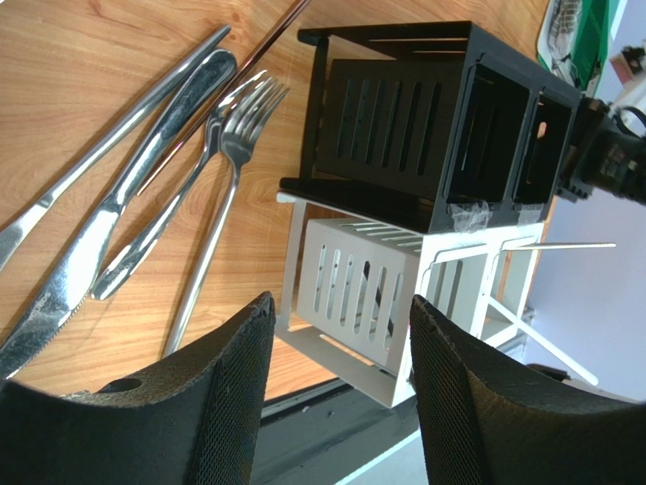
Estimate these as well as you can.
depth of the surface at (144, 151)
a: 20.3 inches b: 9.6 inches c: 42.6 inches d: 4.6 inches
b: 9.6 inches
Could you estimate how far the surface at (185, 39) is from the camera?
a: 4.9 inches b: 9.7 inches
b: 9.7 inches
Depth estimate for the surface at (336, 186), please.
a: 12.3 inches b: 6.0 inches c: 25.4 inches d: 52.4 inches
a: 12.3 inches
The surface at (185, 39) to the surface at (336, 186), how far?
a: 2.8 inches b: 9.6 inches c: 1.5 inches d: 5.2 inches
d: 5.2 inches
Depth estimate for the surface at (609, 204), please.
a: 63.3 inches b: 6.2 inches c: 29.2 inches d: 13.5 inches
c: 29.2 inches
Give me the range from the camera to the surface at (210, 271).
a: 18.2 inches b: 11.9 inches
b: 11.9 inches
